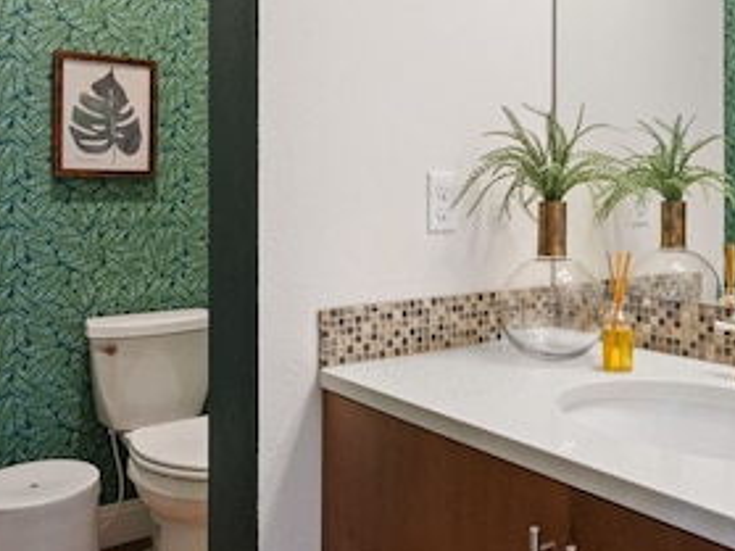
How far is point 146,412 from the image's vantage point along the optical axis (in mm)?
2644

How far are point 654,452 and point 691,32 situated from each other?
941 mm

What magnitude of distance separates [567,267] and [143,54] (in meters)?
1.79

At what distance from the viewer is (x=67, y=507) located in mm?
2181

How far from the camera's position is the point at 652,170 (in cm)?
155

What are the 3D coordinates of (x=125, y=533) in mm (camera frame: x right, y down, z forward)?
(-796, 848, 2783)

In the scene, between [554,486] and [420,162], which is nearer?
[554,486]

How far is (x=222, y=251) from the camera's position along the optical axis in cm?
143

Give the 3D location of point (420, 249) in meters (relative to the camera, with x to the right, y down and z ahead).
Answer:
(0.11, -0.06, 1.55)

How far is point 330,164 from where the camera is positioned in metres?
1.42

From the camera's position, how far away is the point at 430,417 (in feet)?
3.89

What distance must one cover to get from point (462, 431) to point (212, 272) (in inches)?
23.1

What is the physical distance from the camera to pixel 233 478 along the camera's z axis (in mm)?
1455

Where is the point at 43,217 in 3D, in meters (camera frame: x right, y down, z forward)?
(-1.02, -0.19, 2.58)

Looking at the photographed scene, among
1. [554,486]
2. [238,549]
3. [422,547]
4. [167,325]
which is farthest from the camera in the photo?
[167,325]

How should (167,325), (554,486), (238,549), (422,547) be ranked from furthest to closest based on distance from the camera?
(167,325)
(238,549)
(422,547)
(554,486)

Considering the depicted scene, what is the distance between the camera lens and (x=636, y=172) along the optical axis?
1587 millimetres

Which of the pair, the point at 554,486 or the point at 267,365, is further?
the point at 267,365

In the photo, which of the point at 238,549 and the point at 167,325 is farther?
the point at 167,325

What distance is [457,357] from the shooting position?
5.05 feet

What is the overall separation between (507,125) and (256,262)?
644 mm

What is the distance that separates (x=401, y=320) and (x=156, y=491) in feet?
3.38

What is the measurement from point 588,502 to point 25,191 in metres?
2.14
